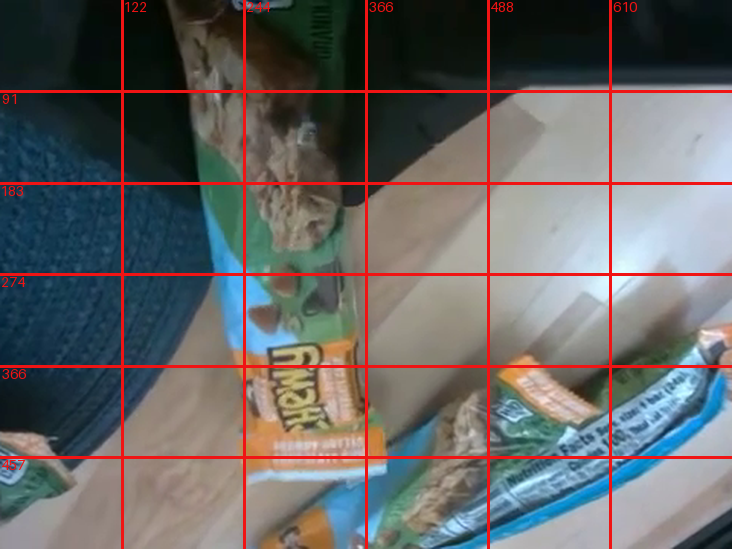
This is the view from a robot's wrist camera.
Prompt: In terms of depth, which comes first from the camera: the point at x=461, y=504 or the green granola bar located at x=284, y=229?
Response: The green granola bar located at x=284, y=229.

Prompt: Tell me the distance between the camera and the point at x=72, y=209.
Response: 106 millimeters.

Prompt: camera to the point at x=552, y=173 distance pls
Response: 126 millimeters.

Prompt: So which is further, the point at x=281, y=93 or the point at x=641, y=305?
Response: The point at x=641, y=305.

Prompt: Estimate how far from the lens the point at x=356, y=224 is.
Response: 123 millimeters.

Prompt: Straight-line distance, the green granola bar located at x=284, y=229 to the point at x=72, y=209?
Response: 51 millimeters.

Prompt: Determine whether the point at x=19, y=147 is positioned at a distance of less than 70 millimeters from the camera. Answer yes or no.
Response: No.

